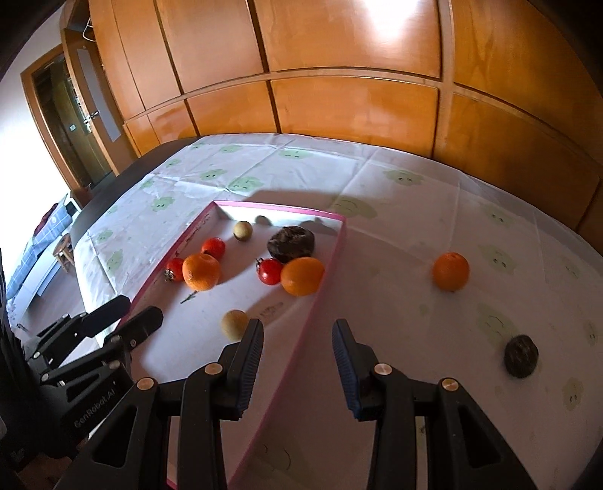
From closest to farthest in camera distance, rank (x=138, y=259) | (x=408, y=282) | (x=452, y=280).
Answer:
(x=452, y=280), (x=408, y=282), (x=138, y=259)

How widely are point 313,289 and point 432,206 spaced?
21.4 centimetres

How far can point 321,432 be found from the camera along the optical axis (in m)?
0.143

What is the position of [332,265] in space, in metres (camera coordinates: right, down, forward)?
(0.033, 0.003, 0.215)

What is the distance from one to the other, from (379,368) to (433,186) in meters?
0.331

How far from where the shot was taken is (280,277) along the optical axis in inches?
8.53

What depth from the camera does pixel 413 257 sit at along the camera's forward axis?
231 mm

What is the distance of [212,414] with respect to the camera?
56 millimetres

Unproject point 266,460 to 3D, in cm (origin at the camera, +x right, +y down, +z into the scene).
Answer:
(-2.4, 15.3, 13.0)

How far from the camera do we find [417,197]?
0.290 meters

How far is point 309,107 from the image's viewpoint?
1.404 ft

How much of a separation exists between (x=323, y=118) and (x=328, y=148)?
9.9 centimetres

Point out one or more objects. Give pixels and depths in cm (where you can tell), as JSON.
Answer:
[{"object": "small stool", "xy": [64, 251]}, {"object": "small dark fruit", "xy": [522, 356]}, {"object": "pale fruit", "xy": [234, 323], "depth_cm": 18.6}]

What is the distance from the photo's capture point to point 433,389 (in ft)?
0.219

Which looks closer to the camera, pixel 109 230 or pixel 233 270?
pixel 233 270

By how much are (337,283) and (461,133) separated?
0.364 meters

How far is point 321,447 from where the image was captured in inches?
5.27

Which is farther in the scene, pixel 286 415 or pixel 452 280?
pixel 452 280
